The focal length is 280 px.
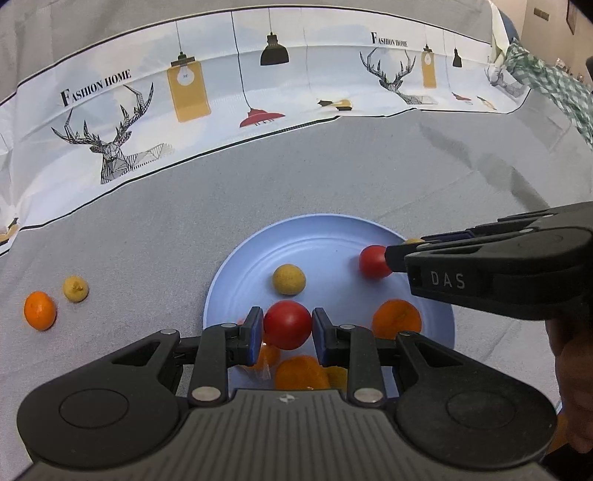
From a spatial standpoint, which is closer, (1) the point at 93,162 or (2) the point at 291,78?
(1) the point at 93,162

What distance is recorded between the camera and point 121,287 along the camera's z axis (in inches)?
9.16

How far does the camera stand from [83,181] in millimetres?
333

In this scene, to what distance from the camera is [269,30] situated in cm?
39.1

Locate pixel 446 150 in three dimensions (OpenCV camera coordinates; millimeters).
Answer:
(264, -165, 391)

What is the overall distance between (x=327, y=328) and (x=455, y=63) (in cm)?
92.1

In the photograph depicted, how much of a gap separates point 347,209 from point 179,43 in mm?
393

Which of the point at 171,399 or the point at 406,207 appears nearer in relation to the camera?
the point at 171,399

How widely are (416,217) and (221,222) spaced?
0.725 ft

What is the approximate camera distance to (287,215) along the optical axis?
11.59 inches

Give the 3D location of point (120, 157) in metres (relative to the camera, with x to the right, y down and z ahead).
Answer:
(-0.273, -0.147, 0.368)

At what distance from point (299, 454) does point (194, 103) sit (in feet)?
1.665

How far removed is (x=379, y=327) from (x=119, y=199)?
1.092ft

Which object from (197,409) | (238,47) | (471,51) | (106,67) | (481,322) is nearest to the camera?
(197,409)

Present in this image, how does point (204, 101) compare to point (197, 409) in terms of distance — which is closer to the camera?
point (197, 409)

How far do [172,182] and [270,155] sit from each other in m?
0.135

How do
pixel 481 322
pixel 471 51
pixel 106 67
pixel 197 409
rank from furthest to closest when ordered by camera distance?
1. pixel 471 51
2. pixel 106 67
3. pixel 481 322
4. pixel 197 409

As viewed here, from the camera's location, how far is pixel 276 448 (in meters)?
0.044

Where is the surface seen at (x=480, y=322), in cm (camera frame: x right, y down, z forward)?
(18.5, 7.3, 21.3)

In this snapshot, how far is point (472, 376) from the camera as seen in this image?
59mm

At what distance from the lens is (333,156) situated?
364mm

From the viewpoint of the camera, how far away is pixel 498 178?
1.161 ft

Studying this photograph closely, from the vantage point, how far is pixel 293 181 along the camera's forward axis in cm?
32.9
